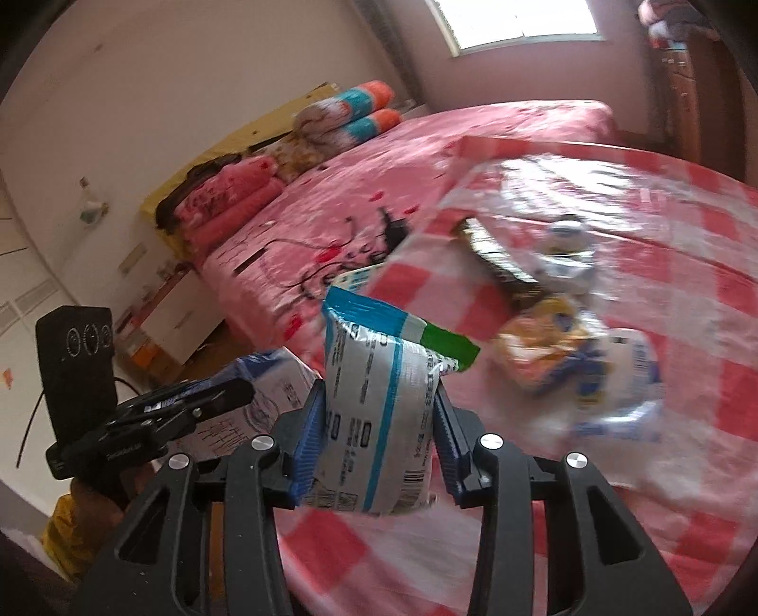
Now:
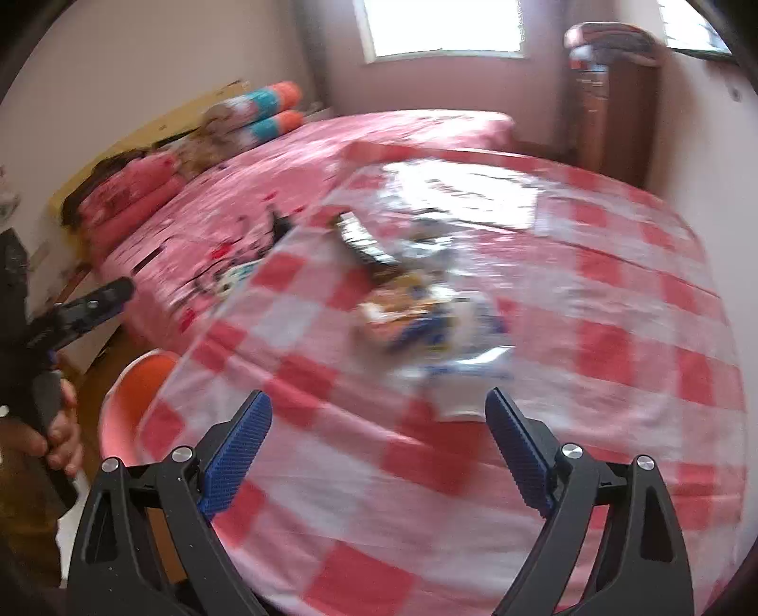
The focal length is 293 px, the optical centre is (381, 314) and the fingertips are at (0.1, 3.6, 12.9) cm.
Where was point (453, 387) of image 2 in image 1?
[603, 451]
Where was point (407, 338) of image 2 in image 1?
[553, 381]
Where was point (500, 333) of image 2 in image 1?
[657, 383]
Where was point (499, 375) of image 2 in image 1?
[654, 439]
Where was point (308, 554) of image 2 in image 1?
[401, 612]
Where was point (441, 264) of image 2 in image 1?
[585, 285]
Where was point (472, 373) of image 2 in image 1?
[627, 436]
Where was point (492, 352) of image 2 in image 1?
[645, 407]
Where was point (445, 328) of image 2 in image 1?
[601, 376]
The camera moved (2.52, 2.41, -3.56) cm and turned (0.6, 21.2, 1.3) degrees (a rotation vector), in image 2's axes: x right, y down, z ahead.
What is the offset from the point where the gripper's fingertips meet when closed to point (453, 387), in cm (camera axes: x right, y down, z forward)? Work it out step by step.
In image 1: (603, 451)
Lens distortion: too large to triangulate
Depth by eye ≈ 17.3 cm
Right of the camera ≈ 4.4 cm
Down from the camera ≈ 4.5 cm
Offset = (right, down, depth) − fingertips = (4.4, 4.5, 17.3) − (0.1, 3.6, 12.9) = (4.3, 0.9, 4.4) cm
Between the fingers? no
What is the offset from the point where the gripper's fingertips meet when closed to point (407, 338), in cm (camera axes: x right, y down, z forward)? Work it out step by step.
In image 1: (553, 381)
Lens distortion: too large to triangulate
Depth by eye ≈ 21.9 cm
Right of the camera = (x − centre x) × depth ÷ focal length = (407 − 381) × 21.9 ÷ 293 = 1.9 cm
Down from the camera = (y − centre y) × depth ÷ focal length = (338 − 314) × 21.9 ÷ 293 = 1.8 cm
Offset = (right, down, depth) − fingertips = (1.9, 1.8, 21.9) − (0.1, 3.6, 12.9) = (1.8, -1.8, 9.0) cm
Between the fingers? no
